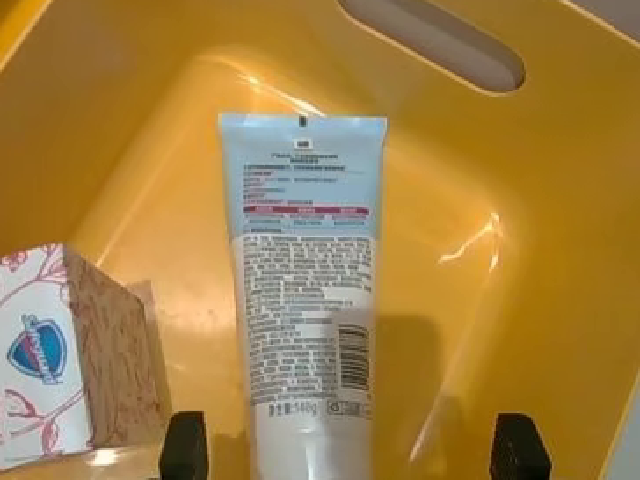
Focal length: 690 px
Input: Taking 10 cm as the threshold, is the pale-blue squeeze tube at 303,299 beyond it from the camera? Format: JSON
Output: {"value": true}
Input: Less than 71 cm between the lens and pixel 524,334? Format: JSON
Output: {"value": true}
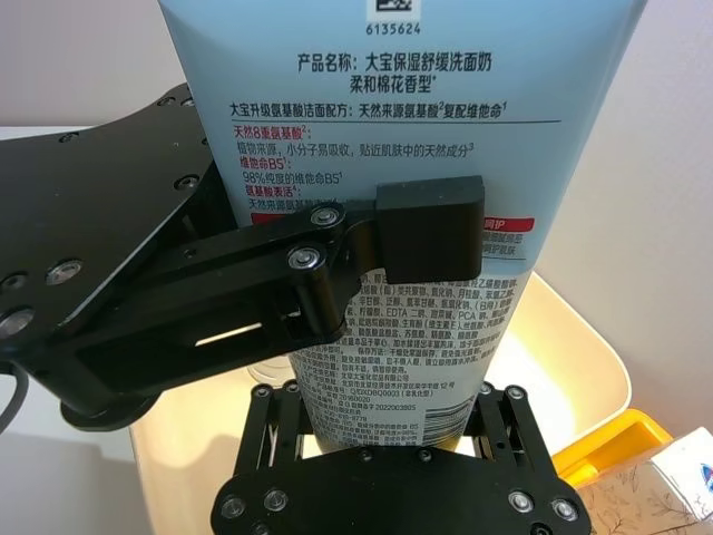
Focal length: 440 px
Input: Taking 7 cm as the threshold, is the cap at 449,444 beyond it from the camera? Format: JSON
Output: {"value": true}
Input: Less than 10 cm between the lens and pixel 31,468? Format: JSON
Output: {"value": false}
